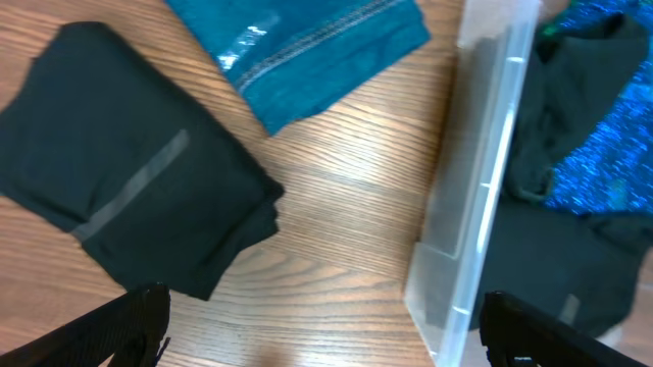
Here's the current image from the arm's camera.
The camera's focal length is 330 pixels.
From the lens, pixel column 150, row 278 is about 28.8 centimetres away.
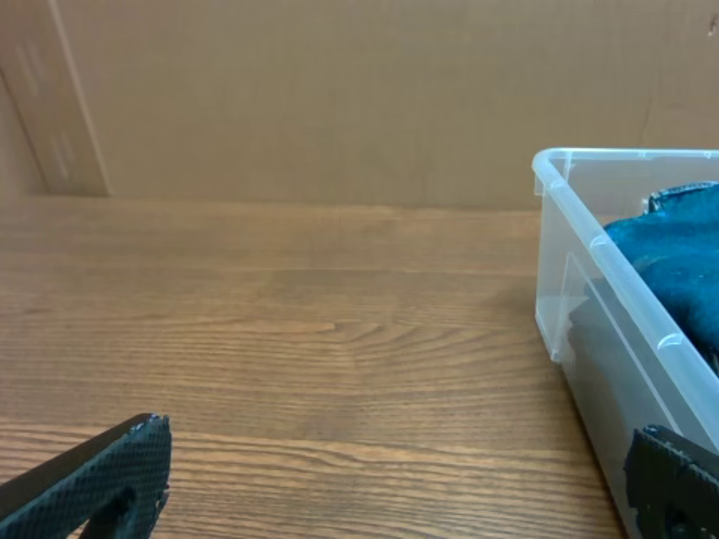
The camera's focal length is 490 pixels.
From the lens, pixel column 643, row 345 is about 19.2 centimetres away.
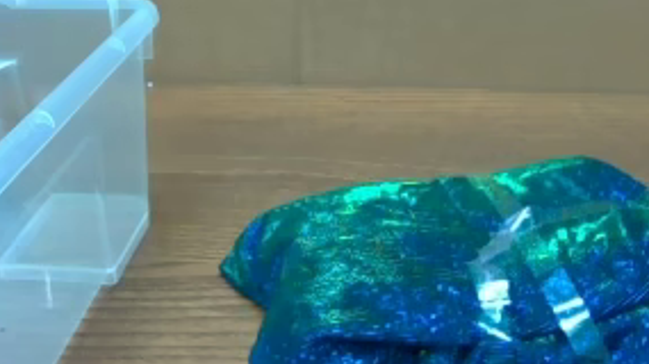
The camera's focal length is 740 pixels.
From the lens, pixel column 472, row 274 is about 33.3 centimetres away.
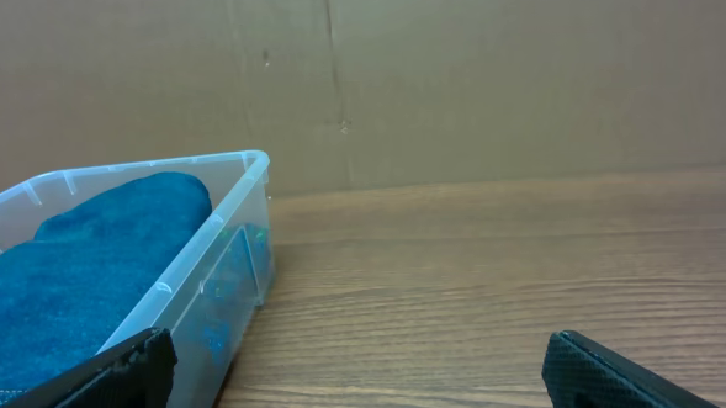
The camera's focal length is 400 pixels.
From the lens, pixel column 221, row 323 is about 30.9 centimetres away.
